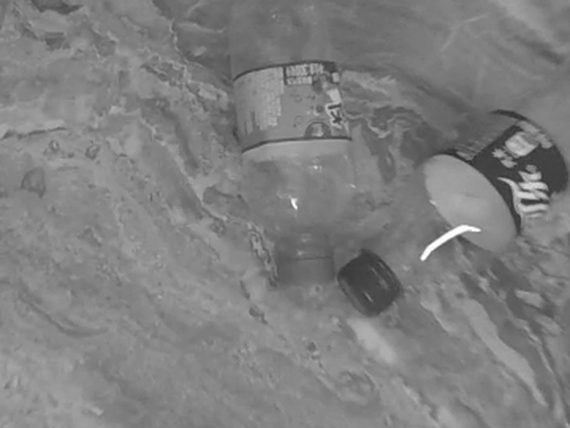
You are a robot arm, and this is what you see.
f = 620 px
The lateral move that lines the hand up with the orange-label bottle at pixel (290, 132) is 0.3 cm to the left.
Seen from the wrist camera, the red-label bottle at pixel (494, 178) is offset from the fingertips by 9.7 cm to the right.
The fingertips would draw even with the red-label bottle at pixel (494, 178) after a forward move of 20.8 cm.
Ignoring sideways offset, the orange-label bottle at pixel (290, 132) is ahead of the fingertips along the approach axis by 21.9 cm.
